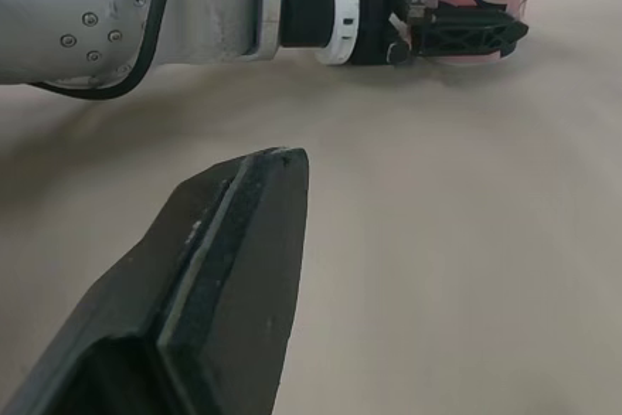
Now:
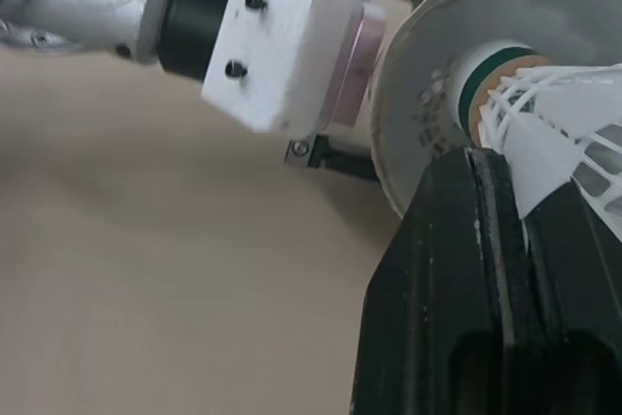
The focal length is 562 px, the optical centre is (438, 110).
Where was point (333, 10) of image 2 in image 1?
moved
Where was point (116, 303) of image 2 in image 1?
hidden
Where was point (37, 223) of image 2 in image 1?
hidden
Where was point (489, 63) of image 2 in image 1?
moved
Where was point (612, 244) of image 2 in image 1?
on the gripper
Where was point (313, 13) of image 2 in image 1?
moved
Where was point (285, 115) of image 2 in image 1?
moved
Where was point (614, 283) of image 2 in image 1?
on the gripper
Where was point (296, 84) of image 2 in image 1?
moved
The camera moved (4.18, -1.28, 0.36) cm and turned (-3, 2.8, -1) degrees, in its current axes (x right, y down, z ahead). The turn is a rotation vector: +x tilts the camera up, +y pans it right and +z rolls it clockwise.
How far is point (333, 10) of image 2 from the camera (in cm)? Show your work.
Same point in image 1: it moved, so can't triangulate
Estimated depth: about 15.5 cm
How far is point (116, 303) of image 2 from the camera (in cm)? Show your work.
Same point in image 1: hidden, so can't triangulate
Estimated depth: about 19.0 cm
